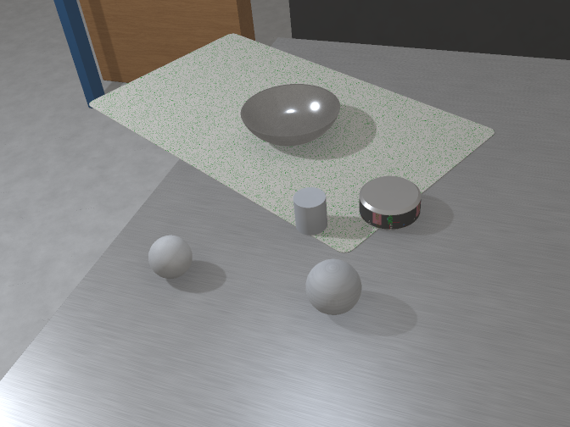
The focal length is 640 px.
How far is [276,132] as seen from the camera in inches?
42.78

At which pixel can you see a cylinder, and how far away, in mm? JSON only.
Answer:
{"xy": [310, 211], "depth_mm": 860}

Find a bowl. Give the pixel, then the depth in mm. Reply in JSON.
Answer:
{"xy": [290, 113], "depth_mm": 1122}

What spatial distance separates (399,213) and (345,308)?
0.587 feet

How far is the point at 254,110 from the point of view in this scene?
3.609 ft

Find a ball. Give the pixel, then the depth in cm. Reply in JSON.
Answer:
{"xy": [170, 257], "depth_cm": 81.1}

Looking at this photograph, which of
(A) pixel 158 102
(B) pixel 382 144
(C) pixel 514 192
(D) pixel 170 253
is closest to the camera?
(D) pixel 170 253

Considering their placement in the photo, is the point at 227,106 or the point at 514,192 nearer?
the point at 514,192

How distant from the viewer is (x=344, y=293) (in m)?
0.74

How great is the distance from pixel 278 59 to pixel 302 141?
0.34 meters

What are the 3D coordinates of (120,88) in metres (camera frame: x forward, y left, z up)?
(1.265, 0.324, 0.247)

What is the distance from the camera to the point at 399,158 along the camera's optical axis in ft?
3.30

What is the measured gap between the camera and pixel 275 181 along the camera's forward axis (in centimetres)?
98.9

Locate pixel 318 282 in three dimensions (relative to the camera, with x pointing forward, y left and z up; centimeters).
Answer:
(74.1, -3.9, -8.0)

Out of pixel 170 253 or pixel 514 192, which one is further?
pixel 514 192

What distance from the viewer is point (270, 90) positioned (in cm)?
111.8

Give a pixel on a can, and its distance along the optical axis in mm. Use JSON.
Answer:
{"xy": [389, 202], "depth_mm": 872}

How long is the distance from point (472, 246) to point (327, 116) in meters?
0.36

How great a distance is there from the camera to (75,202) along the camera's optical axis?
6.771 ft

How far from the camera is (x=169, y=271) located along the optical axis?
817 millimetres

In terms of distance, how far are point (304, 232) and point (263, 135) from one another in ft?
0.67
